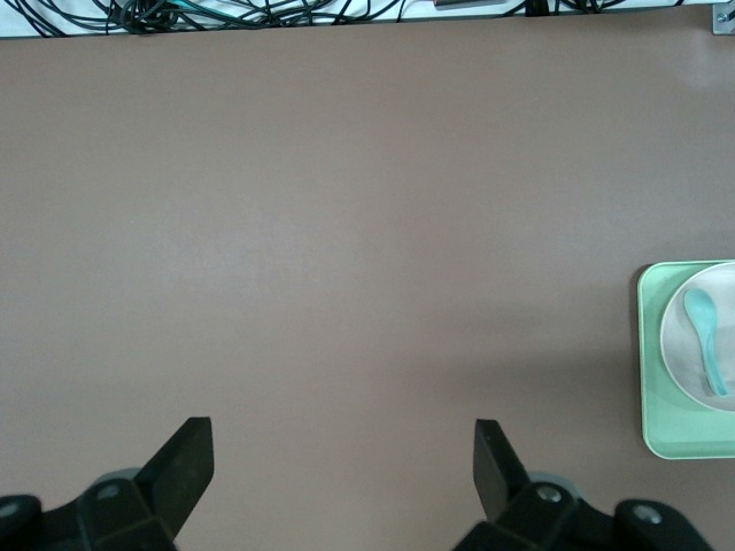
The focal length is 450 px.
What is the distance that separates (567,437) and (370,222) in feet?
1.309

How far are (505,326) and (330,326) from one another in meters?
0.239

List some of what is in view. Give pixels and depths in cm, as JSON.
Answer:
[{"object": "tray", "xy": [649, 392], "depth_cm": 59.1}]

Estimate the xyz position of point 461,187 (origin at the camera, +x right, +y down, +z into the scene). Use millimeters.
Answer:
(122, -126, 605)

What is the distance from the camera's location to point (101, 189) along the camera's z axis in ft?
2.022

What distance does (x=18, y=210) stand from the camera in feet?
2.031

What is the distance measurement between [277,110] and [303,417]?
0.424m

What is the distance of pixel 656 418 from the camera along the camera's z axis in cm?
59.1

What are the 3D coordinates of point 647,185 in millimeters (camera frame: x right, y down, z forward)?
(375, -129, 599)

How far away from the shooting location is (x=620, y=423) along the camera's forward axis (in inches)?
23.66

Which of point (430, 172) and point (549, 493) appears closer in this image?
point (549, 493)

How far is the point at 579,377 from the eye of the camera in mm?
603

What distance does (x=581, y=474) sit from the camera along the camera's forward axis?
0.602 meters

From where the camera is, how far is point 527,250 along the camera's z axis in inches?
23.77

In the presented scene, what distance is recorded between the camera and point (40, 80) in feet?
2.024

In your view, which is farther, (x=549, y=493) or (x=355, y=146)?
(x=355, y=146)

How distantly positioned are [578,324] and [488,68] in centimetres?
37.0
